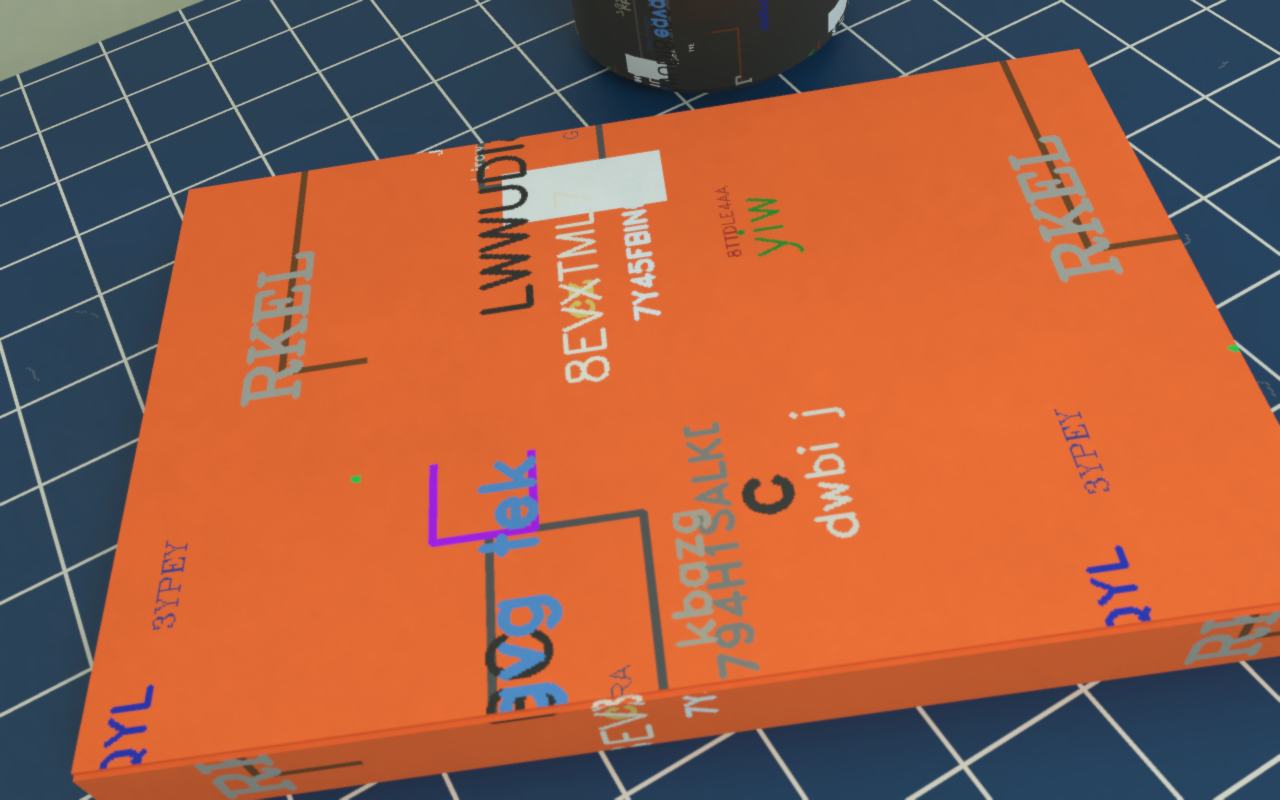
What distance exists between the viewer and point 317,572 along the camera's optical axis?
0.23 m

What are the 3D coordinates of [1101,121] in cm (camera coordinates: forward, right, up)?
(27.3, 10.3, 6.2)

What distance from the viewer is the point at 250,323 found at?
0.874 ft

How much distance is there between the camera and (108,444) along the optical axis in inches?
10.83

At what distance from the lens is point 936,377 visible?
0.23 m

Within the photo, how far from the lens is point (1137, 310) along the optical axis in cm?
23.9

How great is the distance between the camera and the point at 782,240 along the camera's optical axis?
263 millimetres

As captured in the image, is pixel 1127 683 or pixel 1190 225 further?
pixel 1190 225

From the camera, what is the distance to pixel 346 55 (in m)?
0.36

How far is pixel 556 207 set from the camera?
0.910ft

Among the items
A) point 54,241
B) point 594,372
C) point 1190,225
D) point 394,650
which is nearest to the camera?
point 394,650

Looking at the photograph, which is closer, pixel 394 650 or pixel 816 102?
pixel 394 650

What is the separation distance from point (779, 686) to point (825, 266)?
93mm

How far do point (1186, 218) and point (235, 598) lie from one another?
219mm

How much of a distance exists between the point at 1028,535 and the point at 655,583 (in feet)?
0.21

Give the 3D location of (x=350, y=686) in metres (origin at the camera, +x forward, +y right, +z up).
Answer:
(0.210, -0.049, -0.049)

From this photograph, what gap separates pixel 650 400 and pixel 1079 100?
12.5 cm

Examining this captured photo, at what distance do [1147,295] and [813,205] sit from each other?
7.1 cm

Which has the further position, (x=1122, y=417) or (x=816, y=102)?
(x=816, y=102)

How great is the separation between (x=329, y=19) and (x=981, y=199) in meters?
0.21

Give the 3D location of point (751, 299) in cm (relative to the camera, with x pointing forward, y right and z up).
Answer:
(25.3, 2.3, 2.1)

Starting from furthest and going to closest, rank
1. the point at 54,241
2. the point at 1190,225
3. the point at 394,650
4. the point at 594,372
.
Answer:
the point at 54,241 → the point at 1190,225 → the point at 594,372 → the point at 394,650

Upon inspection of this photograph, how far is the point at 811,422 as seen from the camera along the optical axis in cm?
23.2
